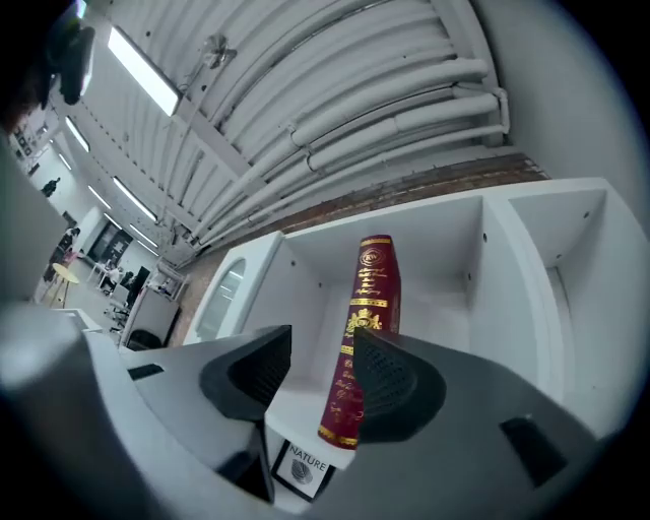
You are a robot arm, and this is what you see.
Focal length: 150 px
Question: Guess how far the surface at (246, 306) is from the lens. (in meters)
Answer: 0.264 m

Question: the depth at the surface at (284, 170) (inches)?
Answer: 50.8 in

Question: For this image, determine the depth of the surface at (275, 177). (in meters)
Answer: 1.375 m

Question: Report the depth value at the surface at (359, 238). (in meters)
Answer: 0.294 m

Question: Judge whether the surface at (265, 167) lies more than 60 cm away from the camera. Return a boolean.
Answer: True

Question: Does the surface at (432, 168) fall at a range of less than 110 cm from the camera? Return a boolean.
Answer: True

